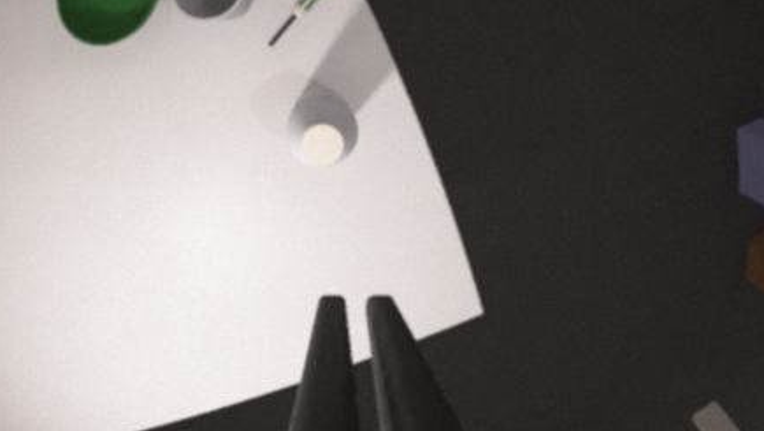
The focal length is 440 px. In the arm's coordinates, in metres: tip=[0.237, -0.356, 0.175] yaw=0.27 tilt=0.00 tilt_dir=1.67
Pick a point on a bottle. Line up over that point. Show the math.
Bottle: at (322, 136)
Going straight down, the gripper lands at: (332, 143)
Gap right in the picture ≈ -0.007 m
Gap up in the picture ≈ 0.005 m
Picture right, in the arm's axes = (cos(yaw), sin(yaw)) = (cos(0.27), sin(0.27)) = (0.964, 0.267)
Picture up, in the arm's axes = (-sin(yaw), cos(yaw)) = (-0.267, 0.964)
Move = gap right × picture right + gap up × picture up = -0.007 × (0.964, 0.267) + 0.005 × (-0.267, 0.964) = (-0.008, 0.003) m
New position = tip + move = (0.237, -0.356) + (-0.008, 0.003) = (0.229, -0.353) m
Distance to move = √((-0.008)² + 0.003²) = 0.009 m
Lined up before moving (within 0.02 m)? 0.009 < 0.02, so yes
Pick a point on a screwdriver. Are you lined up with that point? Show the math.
Screwdriver: at (304, 4)
Going straight down, the gripper lands at: (332, 143)
Gap right in the picture ≈ -0.025 m
Gap up in the picture ≈ 0.121 m
Picture right, in the arm's axes = (cos(yaw), sin(yaw)) = (cos(0.27), sin(0.27)) = (0.964, 0.267)
Picture up, in the arm's axes = (-sin(yaw), cos(yaw)) = (-0.267, 0.964)
Move = gap right × picture right + gap up × picture up = -0.025 × (0.964, 0.267) + 0.121 × (-0.267, 0.964) = (-0.056, 0.110) m
New position = tip + move = (0.237, -0.356) + (-0.056, 0.110) = (0.181, -0.246) m
Distance to move = √((-0.056)² + 0.110²) = 0.123 m
Lined up (within 0.02 m)? 0.123 ≥ 0.02, so no
